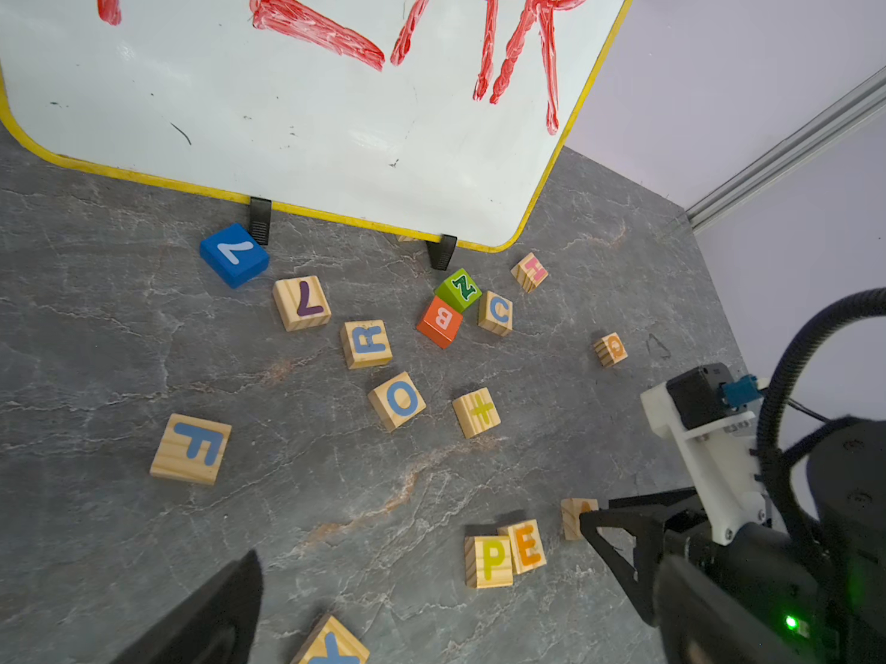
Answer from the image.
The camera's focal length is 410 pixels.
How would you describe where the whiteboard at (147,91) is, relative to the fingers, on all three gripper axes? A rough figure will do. 17cm to the left, then 11cm up, then 20cm forward
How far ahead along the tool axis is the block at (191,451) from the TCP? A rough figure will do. roughly 11cm
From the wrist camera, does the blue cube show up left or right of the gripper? left
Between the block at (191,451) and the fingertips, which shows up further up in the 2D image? the block at (191,451)
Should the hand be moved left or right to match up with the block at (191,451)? left
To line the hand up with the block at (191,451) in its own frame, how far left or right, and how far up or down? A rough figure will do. 14cm to the left, then 5cm down
